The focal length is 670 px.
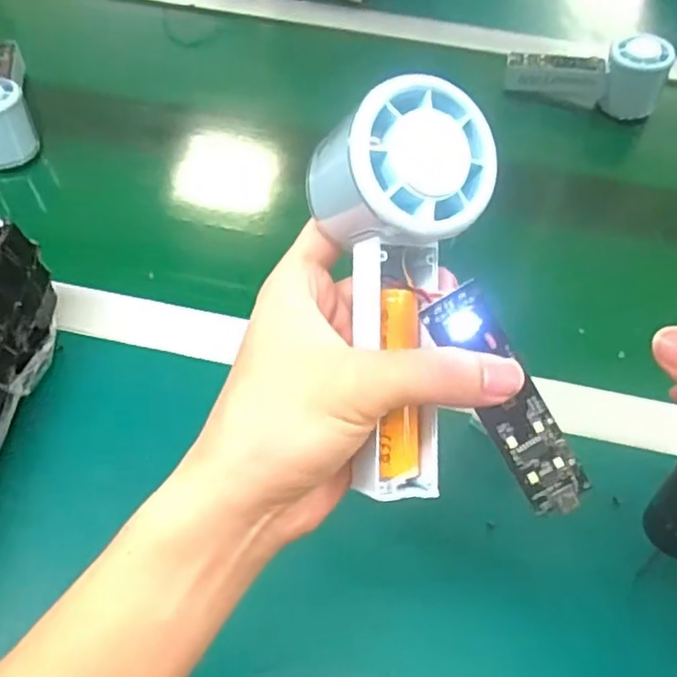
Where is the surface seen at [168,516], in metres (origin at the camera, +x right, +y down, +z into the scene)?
(-0.061, 0.064, 0.239)

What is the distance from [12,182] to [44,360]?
0.807 feet

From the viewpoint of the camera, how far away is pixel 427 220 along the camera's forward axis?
0.237 metres

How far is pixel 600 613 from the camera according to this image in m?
0.400

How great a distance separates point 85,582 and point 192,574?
0.142 ft

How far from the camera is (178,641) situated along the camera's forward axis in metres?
0.244

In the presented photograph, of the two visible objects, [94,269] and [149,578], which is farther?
[94,269]

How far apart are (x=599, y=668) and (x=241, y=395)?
0.291m

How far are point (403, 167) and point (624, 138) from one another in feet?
1.807

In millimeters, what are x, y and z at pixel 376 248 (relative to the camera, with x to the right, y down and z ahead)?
(14, -33, 246)

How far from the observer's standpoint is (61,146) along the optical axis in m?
0.652

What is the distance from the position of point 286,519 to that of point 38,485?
0.252 metres

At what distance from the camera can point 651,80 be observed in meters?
0.639

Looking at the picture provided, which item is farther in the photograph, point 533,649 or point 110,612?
point 533,649

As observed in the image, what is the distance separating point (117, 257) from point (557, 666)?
54.0cm

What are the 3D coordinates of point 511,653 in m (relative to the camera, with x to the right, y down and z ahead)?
(0.102, 0.186, 0.394)

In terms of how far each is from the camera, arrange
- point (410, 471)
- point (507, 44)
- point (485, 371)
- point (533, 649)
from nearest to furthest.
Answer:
point (485, 371) → point (410, 471) → point (533, 649) → point (507, 44)

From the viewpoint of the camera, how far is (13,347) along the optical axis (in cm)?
42.9

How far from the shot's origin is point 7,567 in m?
0.401

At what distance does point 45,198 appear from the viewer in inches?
25.24

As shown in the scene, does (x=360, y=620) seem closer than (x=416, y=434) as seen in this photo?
No

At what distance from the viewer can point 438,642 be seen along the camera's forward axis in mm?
401

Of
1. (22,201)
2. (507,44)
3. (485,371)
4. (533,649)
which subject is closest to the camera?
(485,371)
